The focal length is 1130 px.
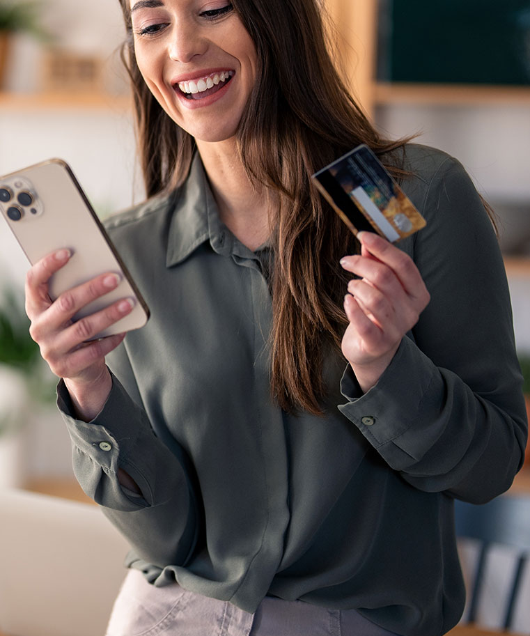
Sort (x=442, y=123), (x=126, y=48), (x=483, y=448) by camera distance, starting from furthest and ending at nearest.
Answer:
(x=442, y=123) → (x=126, y=48) → (x=483, y=448)

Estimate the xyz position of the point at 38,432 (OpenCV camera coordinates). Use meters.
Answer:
(-0.65, 0.33, 3.26)

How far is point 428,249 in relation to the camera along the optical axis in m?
1.14

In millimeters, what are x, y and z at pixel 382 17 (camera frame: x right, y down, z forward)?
(309, -789, 2936)

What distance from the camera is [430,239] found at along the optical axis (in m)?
1.14

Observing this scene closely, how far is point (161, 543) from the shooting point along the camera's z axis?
1.18m

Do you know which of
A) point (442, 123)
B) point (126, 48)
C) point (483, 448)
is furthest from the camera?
point (442, 123)

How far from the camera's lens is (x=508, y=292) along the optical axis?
114 cm

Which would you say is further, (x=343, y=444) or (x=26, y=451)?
(x=26, y=451)

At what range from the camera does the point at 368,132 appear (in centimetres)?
124

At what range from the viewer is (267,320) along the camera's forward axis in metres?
1.19

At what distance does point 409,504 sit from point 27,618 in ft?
1.74

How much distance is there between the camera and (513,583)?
6.04 ft

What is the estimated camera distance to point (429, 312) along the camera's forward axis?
1.14m

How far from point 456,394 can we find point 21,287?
230 centimetres

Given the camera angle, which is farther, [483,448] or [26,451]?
[26,451]

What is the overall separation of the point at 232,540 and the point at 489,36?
176 cm

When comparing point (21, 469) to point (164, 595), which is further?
point (21, 469)

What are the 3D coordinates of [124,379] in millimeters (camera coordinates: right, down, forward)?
(-158, 69, 1271)

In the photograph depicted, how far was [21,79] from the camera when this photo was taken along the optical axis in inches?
125

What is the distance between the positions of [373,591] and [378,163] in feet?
1.37

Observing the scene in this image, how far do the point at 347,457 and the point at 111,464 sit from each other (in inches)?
9.2

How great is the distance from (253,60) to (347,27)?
1613 mm
